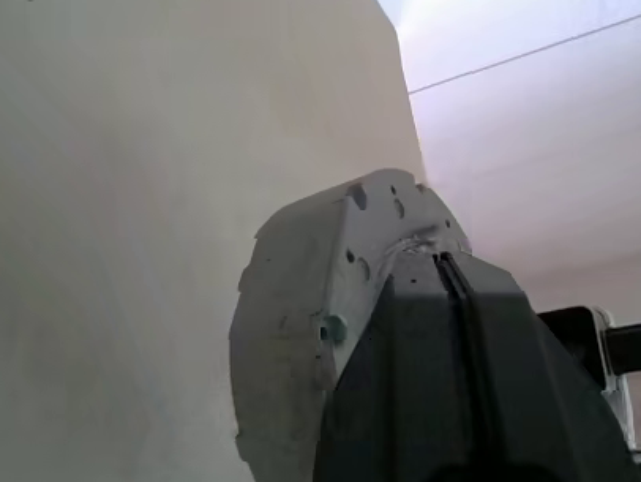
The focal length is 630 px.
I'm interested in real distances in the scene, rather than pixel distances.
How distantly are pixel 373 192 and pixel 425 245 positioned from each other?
0.054ft

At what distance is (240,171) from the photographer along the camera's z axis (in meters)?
0.272

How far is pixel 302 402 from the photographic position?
0.085 metres

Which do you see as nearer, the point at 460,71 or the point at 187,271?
the point at 187,271

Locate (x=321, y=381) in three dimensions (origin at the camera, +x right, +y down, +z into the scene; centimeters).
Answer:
(0.0, 1.9, 8.4)

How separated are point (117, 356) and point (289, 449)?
102 mm

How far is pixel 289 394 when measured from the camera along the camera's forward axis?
0.281ft

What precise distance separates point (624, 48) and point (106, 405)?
89.3 cm

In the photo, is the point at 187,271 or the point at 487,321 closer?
the point at 487,321

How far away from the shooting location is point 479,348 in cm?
6.7

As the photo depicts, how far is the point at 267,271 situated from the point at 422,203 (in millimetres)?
47

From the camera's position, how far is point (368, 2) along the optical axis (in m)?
0.699

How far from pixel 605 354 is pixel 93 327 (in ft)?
0.722

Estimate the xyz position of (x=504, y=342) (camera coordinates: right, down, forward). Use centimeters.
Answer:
(2.0, 1.1, 6.7)

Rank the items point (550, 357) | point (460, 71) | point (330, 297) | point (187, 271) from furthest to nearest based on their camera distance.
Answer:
point (460, 71) > point (187, 271) > point (330, 297) > point (550, 357)

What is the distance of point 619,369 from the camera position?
0.275 metres

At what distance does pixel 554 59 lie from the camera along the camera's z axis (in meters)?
0.863

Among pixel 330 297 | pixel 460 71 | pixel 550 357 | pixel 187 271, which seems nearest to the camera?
pixel 550 357

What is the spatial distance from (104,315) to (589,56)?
86.7 centimetres

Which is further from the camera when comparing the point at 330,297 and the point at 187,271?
the point at 187,271

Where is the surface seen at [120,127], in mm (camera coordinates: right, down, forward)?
(-63, -37, 203)

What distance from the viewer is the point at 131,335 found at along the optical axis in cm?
18.1

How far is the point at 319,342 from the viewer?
86 millimetres
